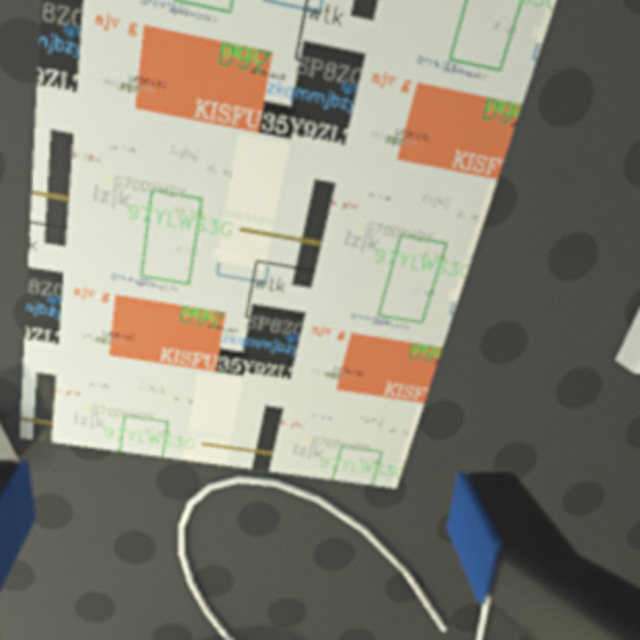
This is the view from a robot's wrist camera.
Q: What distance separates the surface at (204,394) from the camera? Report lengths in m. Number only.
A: 0.315
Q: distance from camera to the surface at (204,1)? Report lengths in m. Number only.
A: 0.253
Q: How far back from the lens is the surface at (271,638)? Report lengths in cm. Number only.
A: 38.2
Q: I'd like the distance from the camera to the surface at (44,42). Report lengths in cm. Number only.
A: 24.9
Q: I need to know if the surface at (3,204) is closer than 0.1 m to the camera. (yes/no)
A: No
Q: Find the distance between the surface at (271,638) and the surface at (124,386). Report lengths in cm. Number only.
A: 19.8
